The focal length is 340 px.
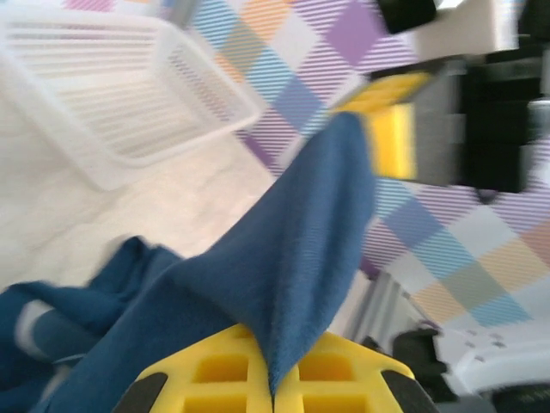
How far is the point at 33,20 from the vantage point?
42.2 centimetres

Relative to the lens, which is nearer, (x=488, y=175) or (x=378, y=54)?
(x=488, y=175)

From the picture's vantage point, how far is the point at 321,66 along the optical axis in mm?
673

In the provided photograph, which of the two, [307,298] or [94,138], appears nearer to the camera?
[307,298]

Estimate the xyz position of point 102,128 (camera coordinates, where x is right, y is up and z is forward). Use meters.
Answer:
(-0.256, 0.121, 0.513)

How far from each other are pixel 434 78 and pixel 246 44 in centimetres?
66.0

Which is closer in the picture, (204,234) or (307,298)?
(307,298)

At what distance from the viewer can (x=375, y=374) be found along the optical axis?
0.202ft

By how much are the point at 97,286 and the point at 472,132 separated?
1.220 feet

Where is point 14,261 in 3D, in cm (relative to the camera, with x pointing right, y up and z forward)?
(-26.0, -5.4, 33.9)

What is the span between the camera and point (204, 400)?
0.058 m

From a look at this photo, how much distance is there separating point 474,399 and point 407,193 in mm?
409

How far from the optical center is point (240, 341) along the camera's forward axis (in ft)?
0.248

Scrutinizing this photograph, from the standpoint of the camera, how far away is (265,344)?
2.81 inches

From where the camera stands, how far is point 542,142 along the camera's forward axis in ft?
0.514

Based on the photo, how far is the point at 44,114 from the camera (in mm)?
439

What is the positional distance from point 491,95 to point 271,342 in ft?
0.561
